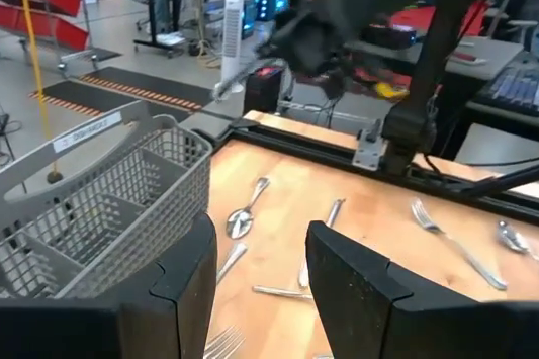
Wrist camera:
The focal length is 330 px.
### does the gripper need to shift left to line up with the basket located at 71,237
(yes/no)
yes

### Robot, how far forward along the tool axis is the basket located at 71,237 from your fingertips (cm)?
approx. 23.9 cm

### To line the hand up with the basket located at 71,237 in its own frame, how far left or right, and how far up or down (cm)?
20.2 cm to the left; 13.8 cm down

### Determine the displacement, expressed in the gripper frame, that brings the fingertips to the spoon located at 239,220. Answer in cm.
0.4 cm to the left; 19.5 cm down; 39.4 cm forward

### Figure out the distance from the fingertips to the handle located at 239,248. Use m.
approx. 0.402 m

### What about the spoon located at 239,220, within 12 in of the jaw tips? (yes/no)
no

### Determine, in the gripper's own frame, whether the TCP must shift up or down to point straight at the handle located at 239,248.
down

